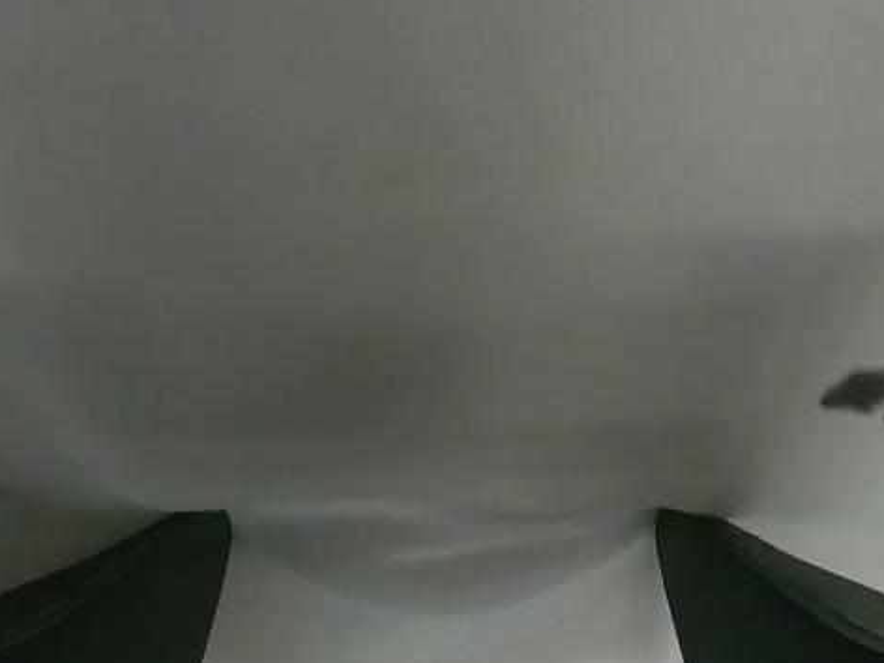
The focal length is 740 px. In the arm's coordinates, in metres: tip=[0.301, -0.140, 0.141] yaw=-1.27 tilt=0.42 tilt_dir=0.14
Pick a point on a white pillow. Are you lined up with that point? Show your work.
White pillow: at (444, 251)
Spot straight below the gripper: (440, 515)
Gap right in the picture ≈ 0.000 m
Gap up in the picture ≈ 0.058 m
Picture right, in the arm's axes = (cos(yaw), sin(yaw)) = (cos(-1.27), sin(-1.27)) = (0.296, -0.955)
Picture up, in the arm's axes = (-sin(yaw), cos(yaw)) = (0.955, 0.296)
Move = gap right × picture right + gap up × picture up = 0.000 × (0.296, -0.955) + 0.058 × (0.955, 0.296) = (0.055, 0.017) m
Target = tip + move = (0.301, -0.140) + (0.055, 0.017) = (0.356, -0.123) m
Length of the move = √(0.055² + 0.017²) = 0.058 m
Lined up (within 0.02 m)? 0.058 ≥ 0.02, so no
